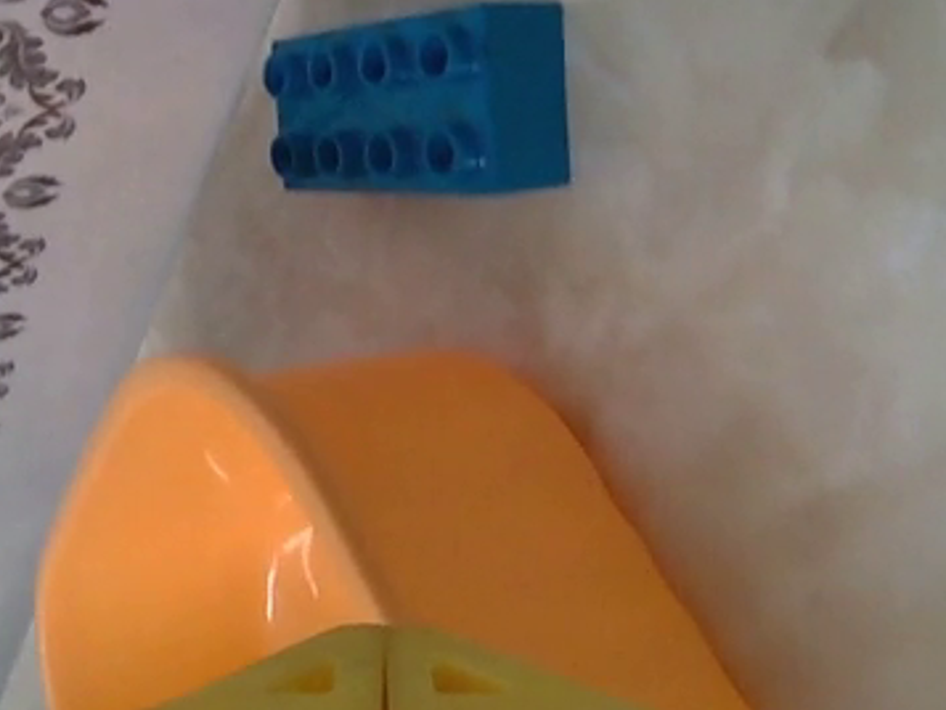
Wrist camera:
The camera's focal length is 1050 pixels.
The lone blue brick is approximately 3.1 centimetres in width.
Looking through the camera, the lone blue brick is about 18.3 centimetres away.
